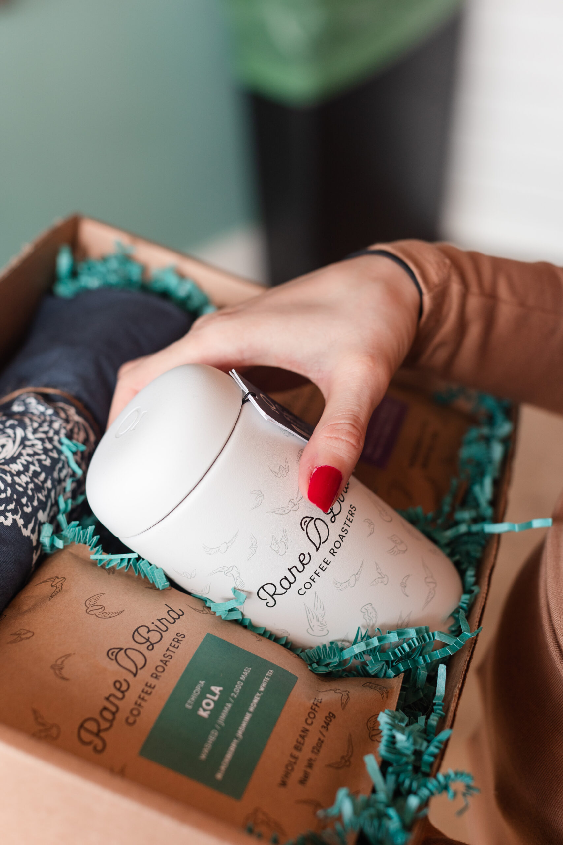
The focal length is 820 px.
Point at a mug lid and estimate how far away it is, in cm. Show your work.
Pixel: (160, 447)
Edge pixels: (101, 521), (221, 373)
Apparent size = √((221 - 101)² + (521 - 373)²) = 191 px
True size ≈ 7.5 cm
Depth = focal length × true size / apparent size = 820 × 7.5 / 191 = 32.2 cm
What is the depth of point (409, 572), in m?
0.356
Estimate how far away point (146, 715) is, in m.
0.315
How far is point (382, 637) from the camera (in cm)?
34.7
